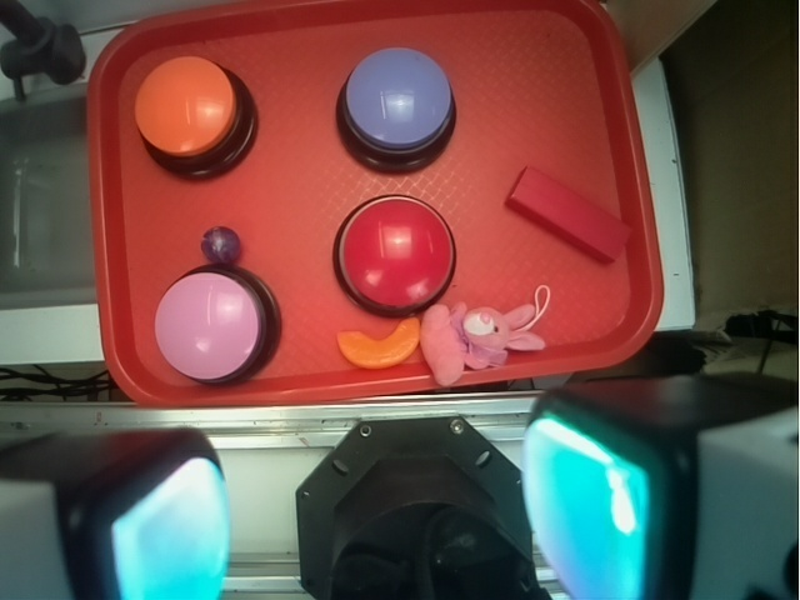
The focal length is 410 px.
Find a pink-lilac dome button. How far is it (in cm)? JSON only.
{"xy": [209, 325], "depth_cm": 26.1}
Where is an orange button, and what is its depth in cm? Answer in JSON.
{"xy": [188, 110], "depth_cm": 26.1}
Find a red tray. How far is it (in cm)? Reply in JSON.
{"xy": [294, 269], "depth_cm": 29.7}
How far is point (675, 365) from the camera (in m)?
0.337
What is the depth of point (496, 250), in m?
0.305
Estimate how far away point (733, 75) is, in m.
0.274
